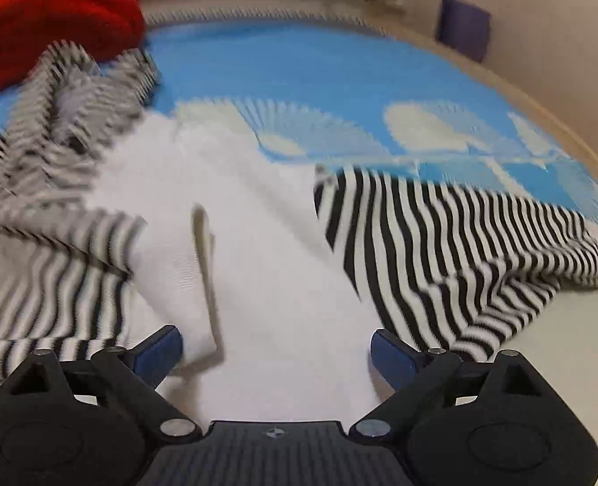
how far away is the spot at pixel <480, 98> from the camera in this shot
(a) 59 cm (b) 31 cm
a
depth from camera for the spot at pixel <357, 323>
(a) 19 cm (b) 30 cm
a
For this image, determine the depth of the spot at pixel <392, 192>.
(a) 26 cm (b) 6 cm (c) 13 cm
a
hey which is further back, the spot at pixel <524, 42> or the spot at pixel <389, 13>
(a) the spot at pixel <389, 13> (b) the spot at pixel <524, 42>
a
